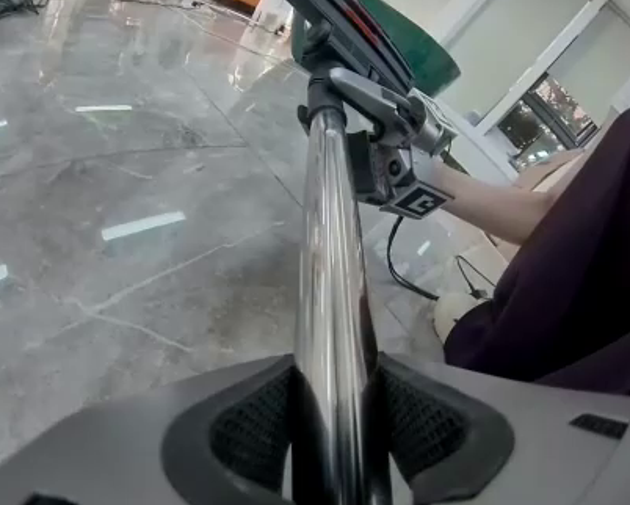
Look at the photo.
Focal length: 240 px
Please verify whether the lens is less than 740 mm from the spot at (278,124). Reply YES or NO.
YES.
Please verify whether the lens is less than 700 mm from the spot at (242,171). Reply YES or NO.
YES.
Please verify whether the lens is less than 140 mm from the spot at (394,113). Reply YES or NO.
NO.
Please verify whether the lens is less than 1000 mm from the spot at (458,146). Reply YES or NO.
NO.
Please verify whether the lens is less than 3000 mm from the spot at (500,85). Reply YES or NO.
YES.
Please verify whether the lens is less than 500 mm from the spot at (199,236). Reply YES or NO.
YES.
